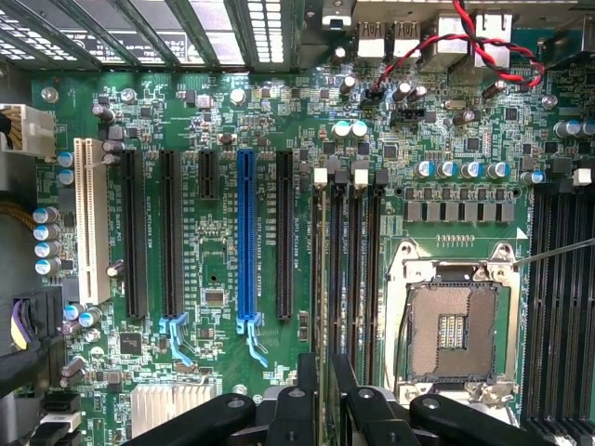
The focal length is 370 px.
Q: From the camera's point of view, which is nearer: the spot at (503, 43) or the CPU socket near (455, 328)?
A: the spot at (503, 43)
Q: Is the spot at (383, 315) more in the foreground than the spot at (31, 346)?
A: nope
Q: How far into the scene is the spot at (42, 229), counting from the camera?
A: 193 millimetres
